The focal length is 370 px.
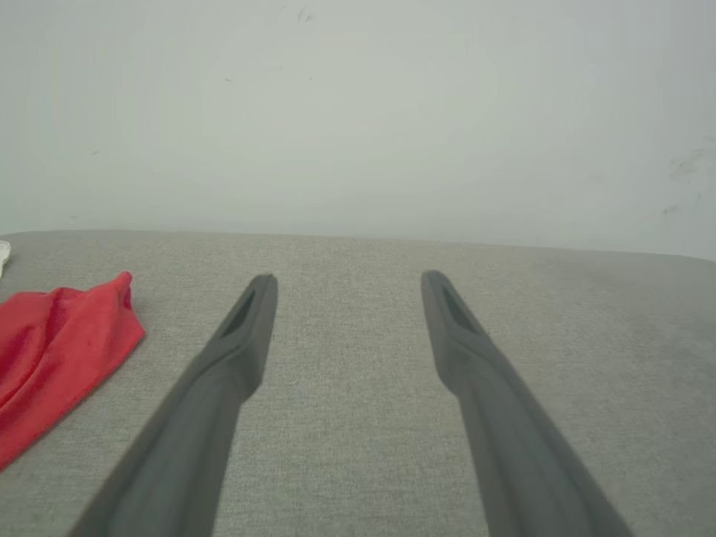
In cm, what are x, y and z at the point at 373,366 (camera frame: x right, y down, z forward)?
(1.1, 7.3, 27.5)

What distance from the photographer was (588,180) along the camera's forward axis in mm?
662

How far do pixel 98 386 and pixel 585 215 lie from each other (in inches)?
31.23

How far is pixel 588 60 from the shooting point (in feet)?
1.822

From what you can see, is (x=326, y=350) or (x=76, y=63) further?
(x=76, y=63)

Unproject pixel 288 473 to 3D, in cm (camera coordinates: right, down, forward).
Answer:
(-3.9, 11.4, 20.5)

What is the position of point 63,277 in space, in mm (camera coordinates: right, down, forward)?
(-278, 8, 342)

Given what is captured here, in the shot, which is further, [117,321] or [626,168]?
[626,168]

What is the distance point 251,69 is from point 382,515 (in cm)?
56.0

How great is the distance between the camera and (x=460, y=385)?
0.077 meters

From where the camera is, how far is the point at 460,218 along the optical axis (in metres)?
0.677

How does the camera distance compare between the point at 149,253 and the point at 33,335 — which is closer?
the point at 33,335

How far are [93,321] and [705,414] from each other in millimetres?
458

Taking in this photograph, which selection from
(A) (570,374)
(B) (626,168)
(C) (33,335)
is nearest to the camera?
(C) (33,335)

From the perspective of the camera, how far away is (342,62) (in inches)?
20.75

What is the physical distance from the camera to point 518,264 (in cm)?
44.6

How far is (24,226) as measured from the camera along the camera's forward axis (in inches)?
24.13

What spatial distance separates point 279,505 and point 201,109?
541 millimetres

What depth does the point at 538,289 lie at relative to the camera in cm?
39.4

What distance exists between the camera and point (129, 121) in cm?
54.3

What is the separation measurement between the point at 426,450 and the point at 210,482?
7.30 inches

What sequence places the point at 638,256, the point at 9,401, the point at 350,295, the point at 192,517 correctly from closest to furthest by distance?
the point at 192,517, the point at 9,401, the point at 350,295, the point at 638,256

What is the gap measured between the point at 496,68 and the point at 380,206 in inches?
11.28
